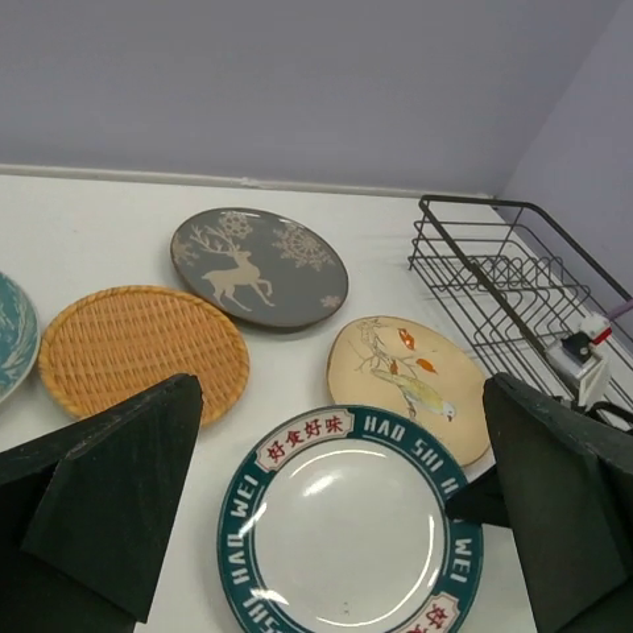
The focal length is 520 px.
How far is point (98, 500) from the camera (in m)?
0.093
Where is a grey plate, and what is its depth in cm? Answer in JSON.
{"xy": [255, 263], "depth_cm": 62.5}
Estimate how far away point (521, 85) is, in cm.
88.2
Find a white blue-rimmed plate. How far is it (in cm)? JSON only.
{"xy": [339, 541], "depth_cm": 40.6}
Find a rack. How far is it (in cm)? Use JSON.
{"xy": [495, 260], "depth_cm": 86.6}
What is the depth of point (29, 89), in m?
0.565
